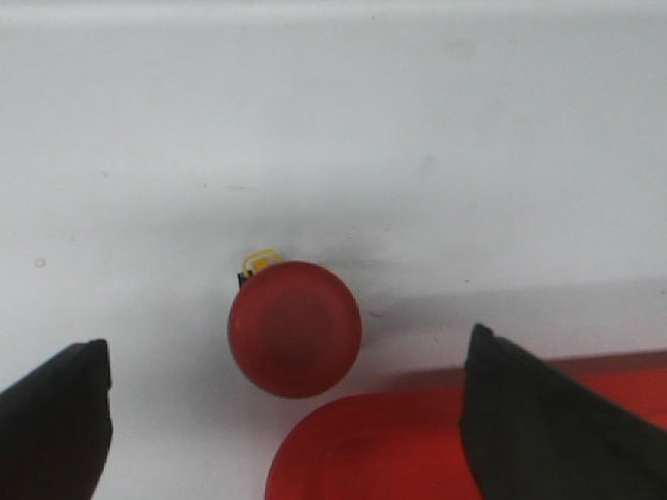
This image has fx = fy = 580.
> Do you know how wide the red cap @ (296, 328) is? (in centimetres) Format: JSON
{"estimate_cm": 4.0}
> farther from camera: the red cap @ (296, 328) or the red tray @ (405, 476)? Format: JSON
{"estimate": "red tray"}
> Tell me the distance between the red cap @ (296, 328) and the red tray @ (405, 476). (in centimetres) Format: JSON
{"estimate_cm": 11.0}
